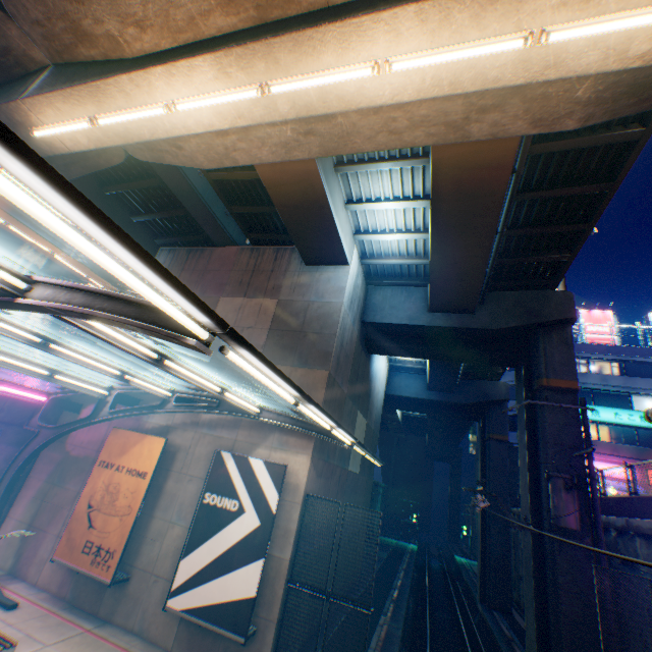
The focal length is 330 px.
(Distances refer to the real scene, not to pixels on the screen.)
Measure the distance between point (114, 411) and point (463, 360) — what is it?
16014mm

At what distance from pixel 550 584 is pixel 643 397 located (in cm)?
2642

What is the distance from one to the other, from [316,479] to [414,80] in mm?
11720

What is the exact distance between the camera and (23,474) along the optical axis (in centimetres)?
1345

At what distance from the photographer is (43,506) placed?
1281 cm

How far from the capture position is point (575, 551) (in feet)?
37.4

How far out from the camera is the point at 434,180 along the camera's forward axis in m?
9.63

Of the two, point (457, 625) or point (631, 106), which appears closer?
point (631, 106)

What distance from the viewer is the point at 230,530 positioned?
9.80 meters

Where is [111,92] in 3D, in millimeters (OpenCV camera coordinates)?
(-4998, -5449, 7598)

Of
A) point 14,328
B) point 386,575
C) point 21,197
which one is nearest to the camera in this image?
point 21,197

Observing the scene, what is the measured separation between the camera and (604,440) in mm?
27844

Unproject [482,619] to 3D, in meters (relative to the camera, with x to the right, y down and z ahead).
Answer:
(9.78, 18.38, 20.39)

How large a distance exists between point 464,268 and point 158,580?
1527 cm

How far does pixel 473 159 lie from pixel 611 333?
113 ft

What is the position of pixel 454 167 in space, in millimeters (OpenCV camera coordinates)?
(3607, -4434, 9125)

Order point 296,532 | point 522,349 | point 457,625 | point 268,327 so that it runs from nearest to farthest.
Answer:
point 296,532 < point 268,327 < point 522,349 < point 457,625

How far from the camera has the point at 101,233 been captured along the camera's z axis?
2002 mm

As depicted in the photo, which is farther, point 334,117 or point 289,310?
point 289,310

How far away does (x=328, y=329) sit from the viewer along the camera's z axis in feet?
43.0

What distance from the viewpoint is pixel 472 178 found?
367 inches

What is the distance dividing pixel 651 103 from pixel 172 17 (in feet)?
32.0

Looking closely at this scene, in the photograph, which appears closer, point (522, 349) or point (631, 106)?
point (631, 106)
